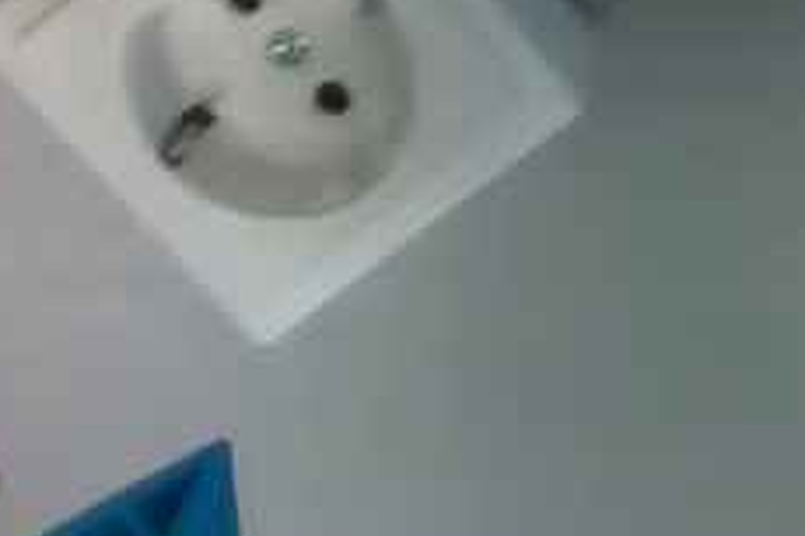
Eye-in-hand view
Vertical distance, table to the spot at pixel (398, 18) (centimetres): 5.0
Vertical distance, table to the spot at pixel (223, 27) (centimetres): 3.4
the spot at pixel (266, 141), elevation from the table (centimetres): 3.7
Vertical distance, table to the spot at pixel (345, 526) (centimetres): 0.0
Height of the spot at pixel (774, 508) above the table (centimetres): 0.0
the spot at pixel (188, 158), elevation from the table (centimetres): 4.6
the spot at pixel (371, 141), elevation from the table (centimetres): 4.1
